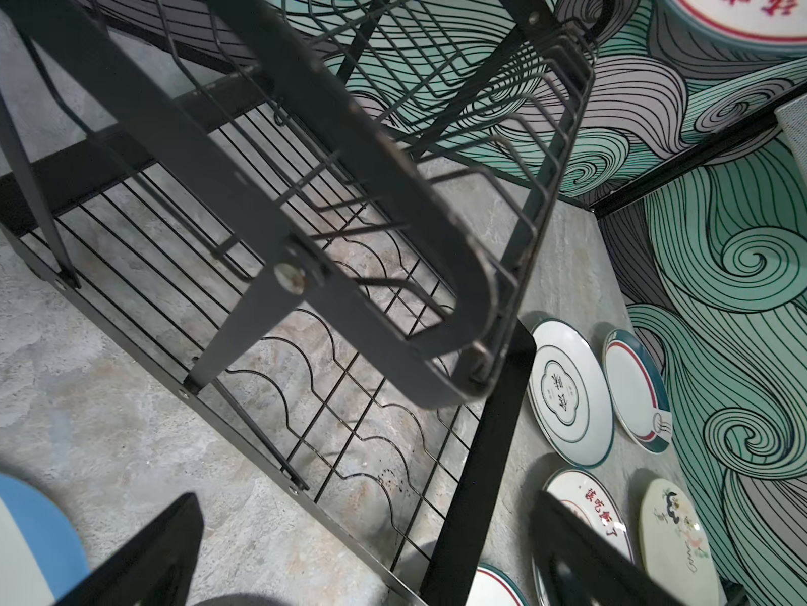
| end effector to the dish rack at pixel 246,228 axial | 1.3 centimetres. |
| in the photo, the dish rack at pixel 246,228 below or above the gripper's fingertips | Above. |
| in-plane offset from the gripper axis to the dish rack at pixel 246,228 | Left by 2.7 centimetres, then up by 6.9 centimetres. |
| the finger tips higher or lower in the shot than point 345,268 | Lower. |
